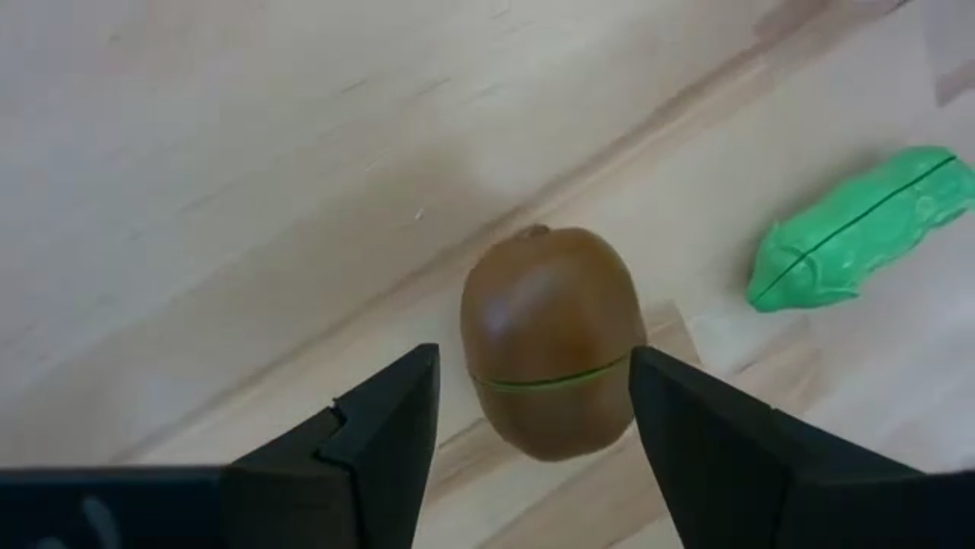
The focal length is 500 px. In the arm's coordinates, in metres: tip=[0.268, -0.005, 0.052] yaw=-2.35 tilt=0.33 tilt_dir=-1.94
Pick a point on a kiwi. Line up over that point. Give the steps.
Kiwi: pixel (552, 362)
Going straight down, the gripper lands at: (497, 327)
Offset right in the image ≈ 0.013 m
Offset up in the image ≈ -0.009 m
Image right, in the arm's axes = (cos(yaw), sin(yaw)) = (cos(-2.35), sin(-2.35)) = (-0.703, -0.711)
Image up, in the arm's axes = (-sin(yaw), cos(yaw)) = (0.711, -0.703)
Move = offset right × image right + offset up × image up = 0.013 × (-0.703, -0.711) + (-0.009) × (0.711, -0.703) = (-0.016, -0.003) m
Goal = tip + move = (0.268, -0.005) + (-0.016, -0.003) = (0.252, -0.008) m
Distance to move = √((-0.016)² + (-0.003)²) = 0.016 m
Lined up already (within 0.02 m)? 0.016 < 0.02, so yes
